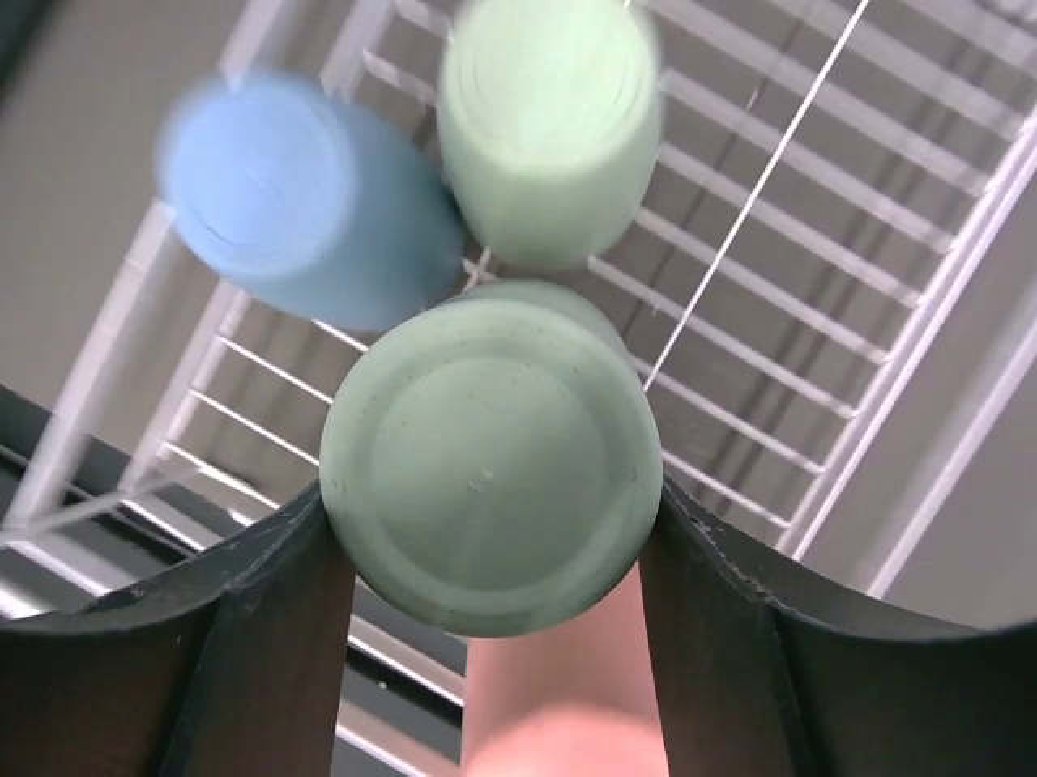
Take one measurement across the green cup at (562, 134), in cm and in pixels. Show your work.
Actual span ≈ 6.0 cm
Endpoints: (439, 134), (660, 134)
Span in pixels = 660 − 439 = 221 px
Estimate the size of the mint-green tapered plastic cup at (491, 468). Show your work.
Actual span ≈ 6.0 cm
Endpoints: (423, 314), (560, 622)
Span in pixels = √((560 − 423)² + (622 − 314)²) = 337 px
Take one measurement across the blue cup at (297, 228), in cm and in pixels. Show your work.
Actual span ≈ 6.0 cm
Endpoints: (261, 299), (360, 107)
Span in pixels = √((360 − 261)² + (299 − 107)²) = 216 px
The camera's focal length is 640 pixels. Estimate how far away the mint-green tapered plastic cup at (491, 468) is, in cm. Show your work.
Depth = focal length × actual span ÷ span in pixels = 640 × 6.0 ÷ 337 = 11.4 cm
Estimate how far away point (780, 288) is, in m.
0.301
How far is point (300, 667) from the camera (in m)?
0.095
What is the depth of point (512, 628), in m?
0.115
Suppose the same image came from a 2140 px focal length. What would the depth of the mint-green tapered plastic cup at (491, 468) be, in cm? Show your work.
Depth = focal length × actual span ÷ span in pixels = 2140 × 6.0 ÷ 337 = 38.1 cm
